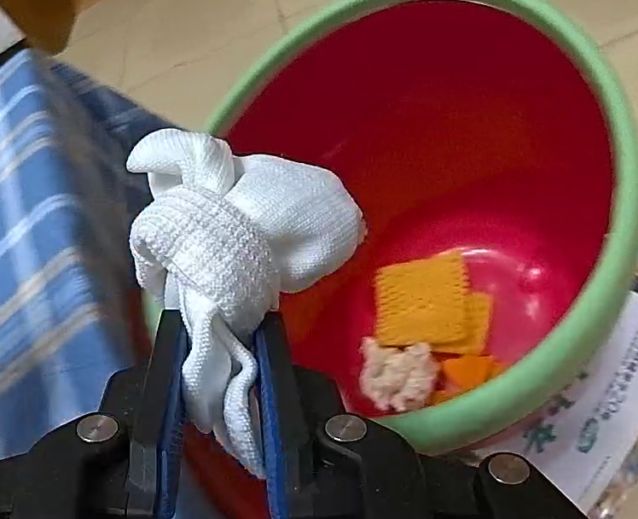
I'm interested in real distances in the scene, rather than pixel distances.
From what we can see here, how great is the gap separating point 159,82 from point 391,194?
107.7 cm

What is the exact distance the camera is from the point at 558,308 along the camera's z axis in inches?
15.32

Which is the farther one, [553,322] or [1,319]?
[553,322]

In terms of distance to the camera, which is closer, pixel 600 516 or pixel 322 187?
pixel 322 187

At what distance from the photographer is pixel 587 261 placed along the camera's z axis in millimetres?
341

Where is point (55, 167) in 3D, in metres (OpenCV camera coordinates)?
(-0.154, -0.052, 0.278)

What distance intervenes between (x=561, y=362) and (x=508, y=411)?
0.078 ft

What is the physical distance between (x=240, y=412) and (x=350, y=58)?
260mm

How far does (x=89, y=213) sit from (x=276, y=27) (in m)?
1.098

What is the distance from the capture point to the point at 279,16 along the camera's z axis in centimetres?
124.4

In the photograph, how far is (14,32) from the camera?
154.1 centimetres

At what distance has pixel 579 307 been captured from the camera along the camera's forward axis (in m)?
0.164

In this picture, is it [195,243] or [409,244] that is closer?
[195,243]

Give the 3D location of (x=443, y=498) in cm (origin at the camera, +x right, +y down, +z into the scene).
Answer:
(2.0, 3.6, 7.3)

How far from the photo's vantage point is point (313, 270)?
12.0 cm

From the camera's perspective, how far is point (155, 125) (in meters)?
0.534

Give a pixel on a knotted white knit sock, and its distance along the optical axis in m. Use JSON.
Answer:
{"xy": [238, 255], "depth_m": 0.107}

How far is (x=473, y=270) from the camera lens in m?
0.435
